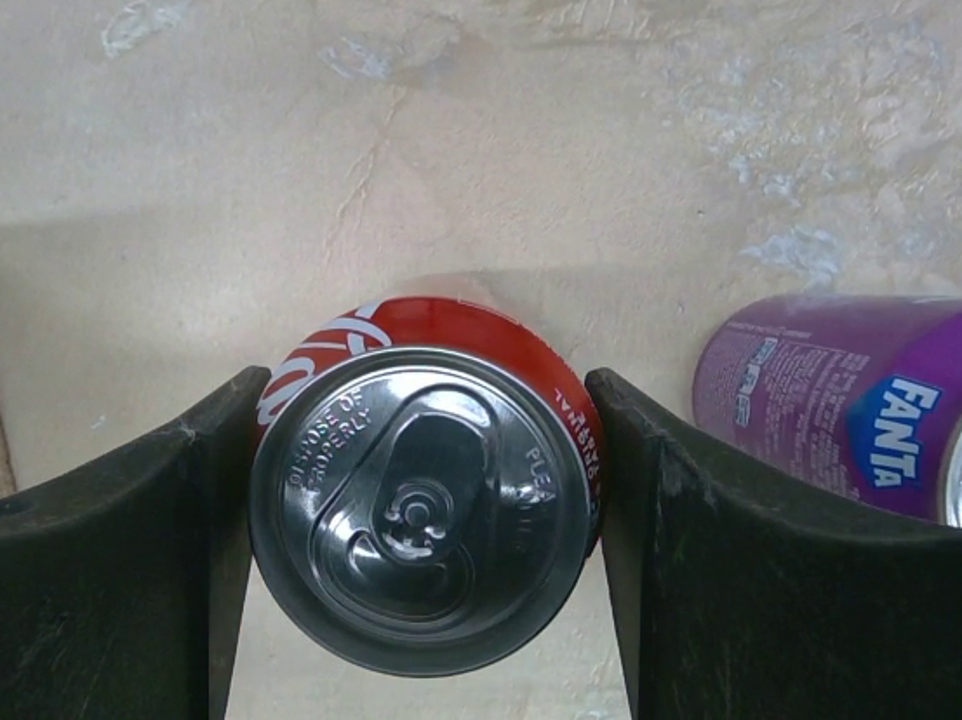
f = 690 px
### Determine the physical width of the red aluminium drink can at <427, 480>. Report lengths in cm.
That'd be about 5.8 cm.

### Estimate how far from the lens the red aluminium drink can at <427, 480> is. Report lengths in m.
It's 0.108 m away.

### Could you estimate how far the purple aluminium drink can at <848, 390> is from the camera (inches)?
I'd say 5.4 in.

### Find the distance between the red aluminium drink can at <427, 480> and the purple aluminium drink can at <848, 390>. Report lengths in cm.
My estimate is 9.0 cm.

